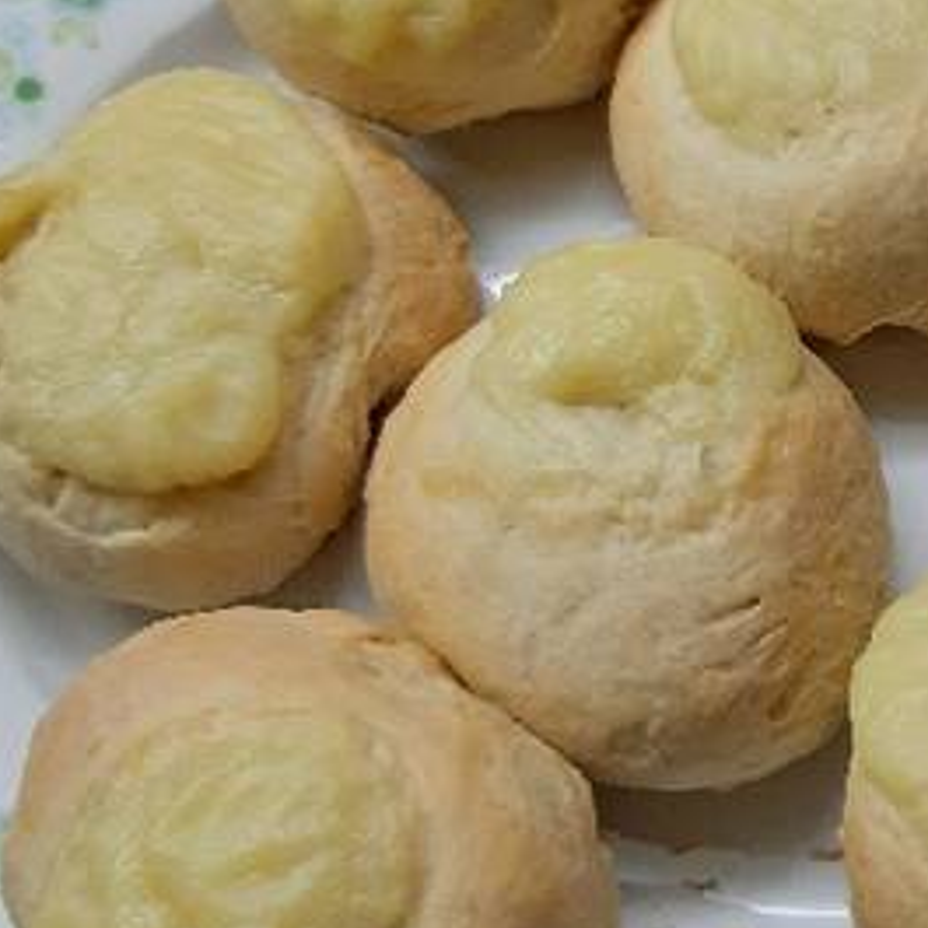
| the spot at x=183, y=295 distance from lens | 528mm |
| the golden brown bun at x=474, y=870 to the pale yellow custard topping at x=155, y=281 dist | 89mm |
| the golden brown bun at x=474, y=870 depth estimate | 494mm |
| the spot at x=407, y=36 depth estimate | 551mm |
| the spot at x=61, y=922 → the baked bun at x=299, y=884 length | 29mm |
